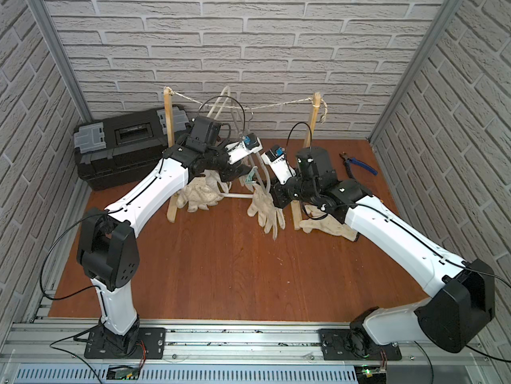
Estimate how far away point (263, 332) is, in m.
0.786
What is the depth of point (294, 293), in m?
0.841
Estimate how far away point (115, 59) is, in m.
1.000
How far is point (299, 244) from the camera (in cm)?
93.3
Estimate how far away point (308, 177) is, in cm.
62.7
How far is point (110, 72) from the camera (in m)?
1.036
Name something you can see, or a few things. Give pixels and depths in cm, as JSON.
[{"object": "aluminium rail base", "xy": [250, 362], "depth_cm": 73.2}, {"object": "blue handled pliers", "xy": [347, 161], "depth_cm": 113.9}, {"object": "black plastic toolbox", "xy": [116, 153], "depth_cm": 95.0}]
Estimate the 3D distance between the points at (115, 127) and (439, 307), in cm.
96.8
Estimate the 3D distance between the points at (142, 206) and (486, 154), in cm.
84.5
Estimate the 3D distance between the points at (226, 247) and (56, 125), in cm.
69.7
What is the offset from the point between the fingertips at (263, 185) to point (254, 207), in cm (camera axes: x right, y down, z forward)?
-1.1, 7.7, 11.6
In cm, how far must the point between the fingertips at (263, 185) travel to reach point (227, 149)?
15.0
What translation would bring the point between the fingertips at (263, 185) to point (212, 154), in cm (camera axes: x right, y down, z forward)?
-13.8, -8.2, -9.2
